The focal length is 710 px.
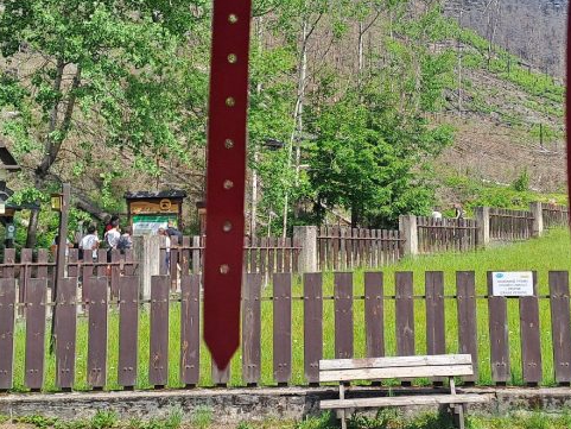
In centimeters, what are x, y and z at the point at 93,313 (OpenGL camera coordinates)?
(-178, -92, -691)

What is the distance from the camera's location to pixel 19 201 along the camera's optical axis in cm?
1692

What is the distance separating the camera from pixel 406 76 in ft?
84.4

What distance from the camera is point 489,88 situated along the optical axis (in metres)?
53.8

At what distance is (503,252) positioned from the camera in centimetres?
1811

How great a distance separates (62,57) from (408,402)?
12.7 m

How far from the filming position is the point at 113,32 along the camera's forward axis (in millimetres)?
14649

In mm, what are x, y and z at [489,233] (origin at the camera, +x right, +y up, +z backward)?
(6219, -585, -21137)

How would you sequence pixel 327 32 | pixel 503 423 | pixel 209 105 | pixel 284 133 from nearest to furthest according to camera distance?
1. pixel 209 105
2. pixel 503 423
3. pixel 284 133
4. pixel 327 32

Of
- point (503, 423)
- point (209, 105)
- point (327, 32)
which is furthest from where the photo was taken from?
point (327, 32)

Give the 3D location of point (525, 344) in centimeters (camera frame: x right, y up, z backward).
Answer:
(221, -120, -640)

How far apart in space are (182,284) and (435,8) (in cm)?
1819

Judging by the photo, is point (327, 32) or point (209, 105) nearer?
point (209, 105)

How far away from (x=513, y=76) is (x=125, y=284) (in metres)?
53.5

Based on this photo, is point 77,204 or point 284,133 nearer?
point 284,133

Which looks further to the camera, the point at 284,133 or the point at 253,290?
the point at 284,133

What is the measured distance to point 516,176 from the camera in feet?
116

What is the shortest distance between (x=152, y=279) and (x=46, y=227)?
20684mm

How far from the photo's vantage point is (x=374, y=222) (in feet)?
81.1

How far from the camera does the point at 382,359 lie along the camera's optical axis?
6307 mm

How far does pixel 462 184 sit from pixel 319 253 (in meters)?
20.7

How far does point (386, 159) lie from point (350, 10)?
499 cm

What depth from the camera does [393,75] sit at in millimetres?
25709
